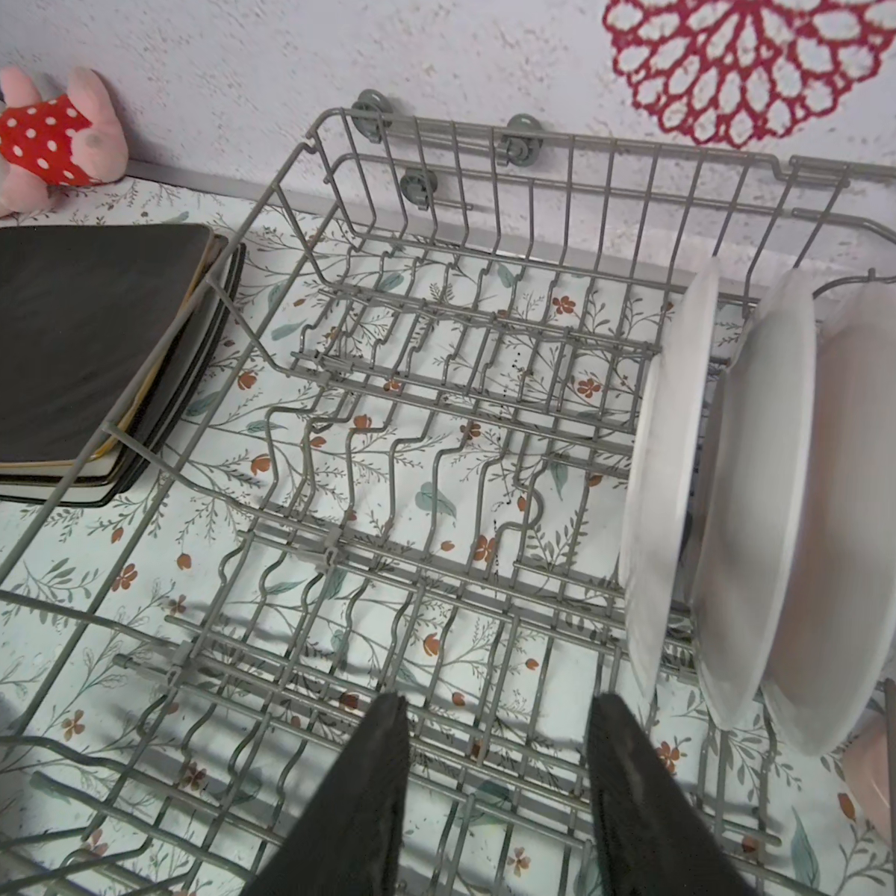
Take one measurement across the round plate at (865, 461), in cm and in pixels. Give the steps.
Actual size ≈ 14.2 cm
Opposite edges: (815, 755), (891, 288)
Size in the image = √((891 - 815)² + (755 - 288)²) = 473 px
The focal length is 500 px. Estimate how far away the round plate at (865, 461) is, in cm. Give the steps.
Distance from the camera = focal length × actual size / size in the image = 500 × 14.2 / 473 = 15.0 cm
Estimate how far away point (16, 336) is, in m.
0.36
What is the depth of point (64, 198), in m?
0.52
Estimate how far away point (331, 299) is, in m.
0.40
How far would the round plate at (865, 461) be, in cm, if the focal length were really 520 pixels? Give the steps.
Distance from the camera = focal length × actual size / size in the image = 520 × 14.2 / 473 = 15.6 cm
